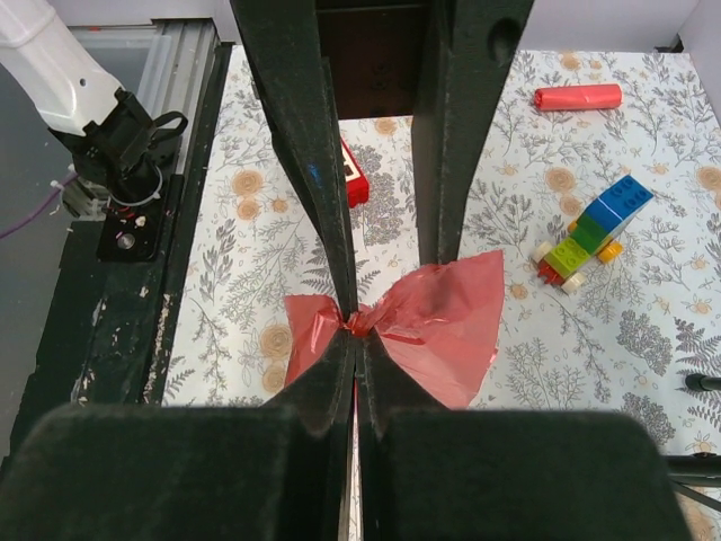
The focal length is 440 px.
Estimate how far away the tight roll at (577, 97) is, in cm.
61.2
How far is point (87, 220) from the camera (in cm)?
54.2
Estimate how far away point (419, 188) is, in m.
0.146
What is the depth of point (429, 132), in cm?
12.5
